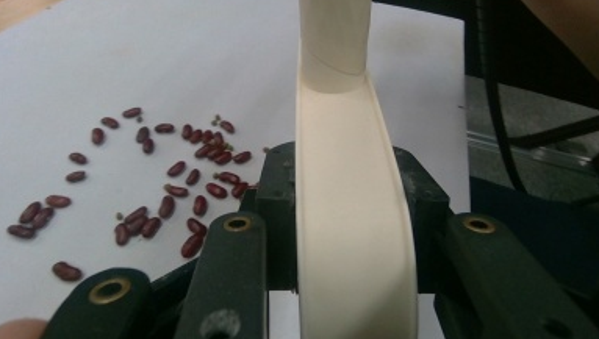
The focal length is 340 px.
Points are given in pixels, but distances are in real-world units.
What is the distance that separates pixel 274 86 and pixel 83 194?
187mm

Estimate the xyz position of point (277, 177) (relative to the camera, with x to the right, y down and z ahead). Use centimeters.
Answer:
(-0.6, 0.2, 8.8)

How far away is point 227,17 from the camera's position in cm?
42.2

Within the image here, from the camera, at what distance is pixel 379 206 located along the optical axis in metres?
0.065

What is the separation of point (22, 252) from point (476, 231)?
0.252 metres

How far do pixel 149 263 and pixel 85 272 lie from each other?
37 millimetres

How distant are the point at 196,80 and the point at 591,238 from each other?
40.3 centimetres

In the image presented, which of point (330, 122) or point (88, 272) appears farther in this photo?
point (88, 272)

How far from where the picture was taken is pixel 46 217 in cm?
22.3

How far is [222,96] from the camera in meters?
0.321

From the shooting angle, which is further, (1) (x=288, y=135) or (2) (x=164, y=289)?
(1) (x=288, y=135)

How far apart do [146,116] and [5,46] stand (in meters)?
0.198

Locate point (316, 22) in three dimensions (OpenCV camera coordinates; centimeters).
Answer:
(0.4, -3.8, 8.7)

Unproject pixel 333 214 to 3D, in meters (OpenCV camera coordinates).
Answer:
(0.007, 0.009, 0.065)

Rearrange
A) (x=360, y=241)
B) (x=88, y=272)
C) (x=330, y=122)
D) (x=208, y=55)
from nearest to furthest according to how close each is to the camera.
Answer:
(x=360, y=241) < (x=330, y=122) < (x=88, y=272) < (x=208, y=55)

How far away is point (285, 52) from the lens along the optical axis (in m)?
0.376

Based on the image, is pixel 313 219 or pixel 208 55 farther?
pixel 208 55

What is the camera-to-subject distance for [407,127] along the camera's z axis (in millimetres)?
305

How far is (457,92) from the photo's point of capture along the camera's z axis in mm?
344

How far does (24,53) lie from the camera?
0.345m

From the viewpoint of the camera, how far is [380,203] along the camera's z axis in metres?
0.066

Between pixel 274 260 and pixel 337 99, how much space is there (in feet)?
0.151

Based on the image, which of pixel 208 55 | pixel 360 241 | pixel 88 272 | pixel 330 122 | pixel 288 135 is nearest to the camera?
pixel 360 241
